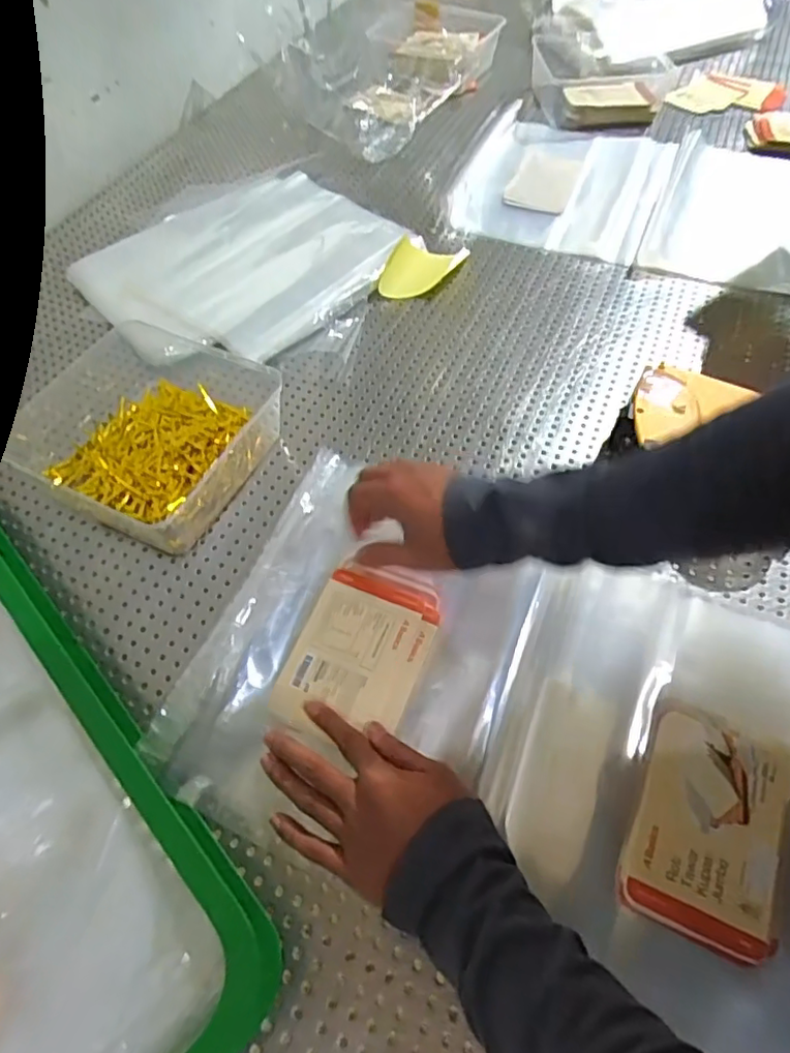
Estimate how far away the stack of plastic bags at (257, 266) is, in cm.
76.1
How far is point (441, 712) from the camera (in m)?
0.468
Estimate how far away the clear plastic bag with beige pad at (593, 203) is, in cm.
88.3
